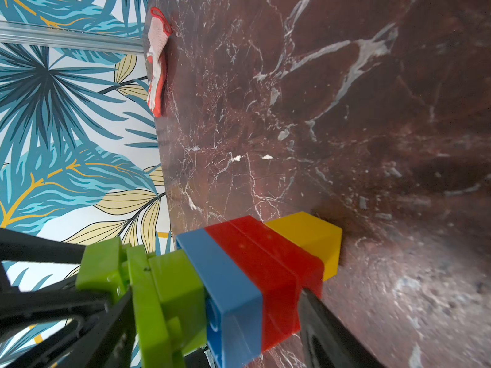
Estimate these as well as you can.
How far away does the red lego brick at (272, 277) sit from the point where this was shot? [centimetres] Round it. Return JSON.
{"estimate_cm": 10}
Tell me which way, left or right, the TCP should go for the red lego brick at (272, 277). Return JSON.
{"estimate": "right"}
